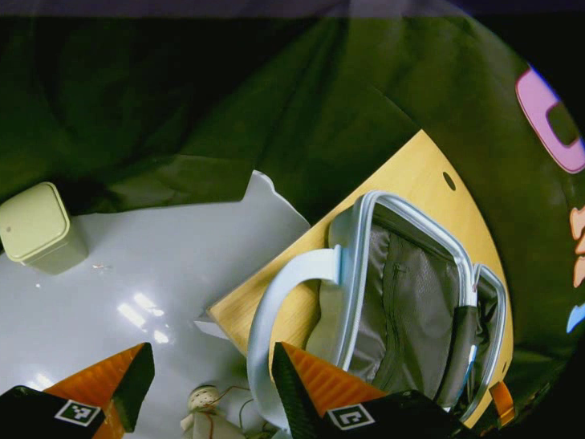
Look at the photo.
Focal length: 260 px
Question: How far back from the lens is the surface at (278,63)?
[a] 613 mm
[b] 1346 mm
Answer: [a]

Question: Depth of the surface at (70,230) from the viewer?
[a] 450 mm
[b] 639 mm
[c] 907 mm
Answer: [a]

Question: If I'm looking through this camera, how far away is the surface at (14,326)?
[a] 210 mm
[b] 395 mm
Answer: [b]

